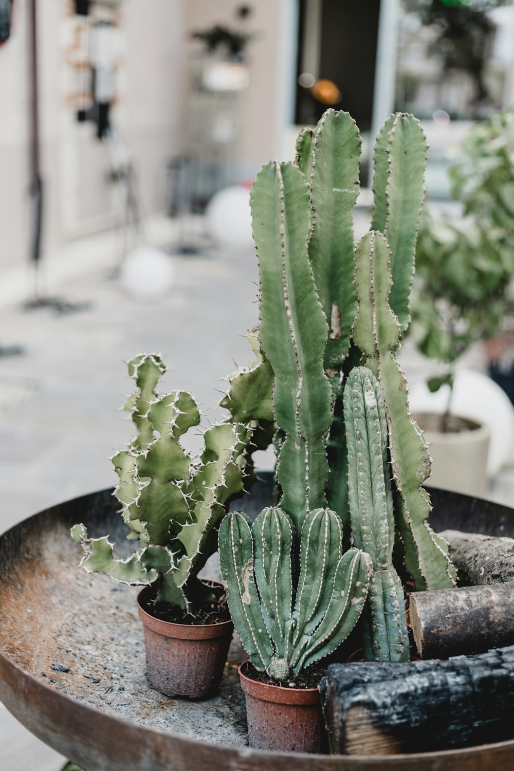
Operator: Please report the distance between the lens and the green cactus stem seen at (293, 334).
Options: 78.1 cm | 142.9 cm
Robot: 142.9 cm
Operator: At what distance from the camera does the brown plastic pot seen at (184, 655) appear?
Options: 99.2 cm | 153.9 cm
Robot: 153.9 cm
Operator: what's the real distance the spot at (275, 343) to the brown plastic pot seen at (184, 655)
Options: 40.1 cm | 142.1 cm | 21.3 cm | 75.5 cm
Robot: 40.1 cm
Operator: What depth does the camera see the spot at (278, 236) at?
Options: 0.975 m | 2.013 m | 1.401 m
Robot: 1.401 m
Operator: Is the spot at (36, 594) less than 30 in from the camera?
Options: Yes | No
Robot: No
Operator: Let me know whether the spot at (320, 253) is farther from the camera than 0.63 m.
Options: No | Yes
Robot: Yes
